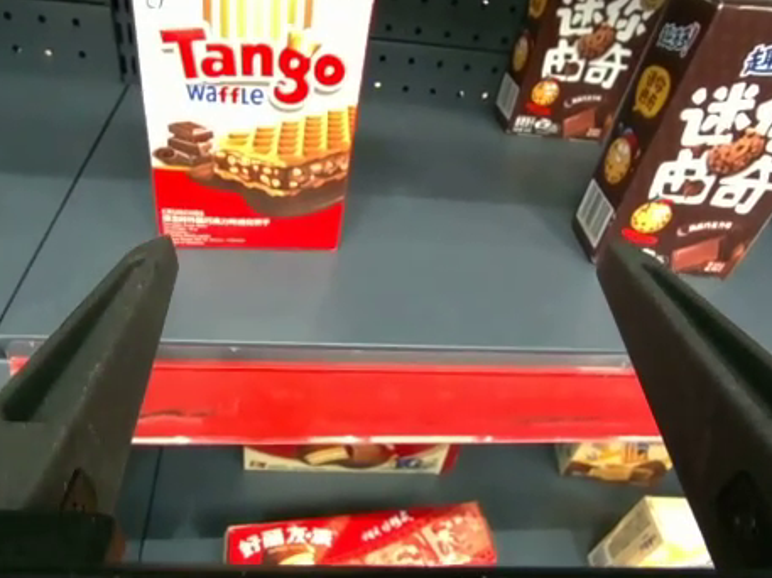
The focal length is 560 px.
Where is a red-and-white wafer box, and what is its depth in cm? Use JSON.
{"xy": [250, 105], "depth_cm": 25.2}
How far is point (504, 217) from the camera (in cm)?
37.1
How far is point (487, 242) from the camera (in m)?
0.346
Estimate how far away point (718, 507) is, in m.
0.084
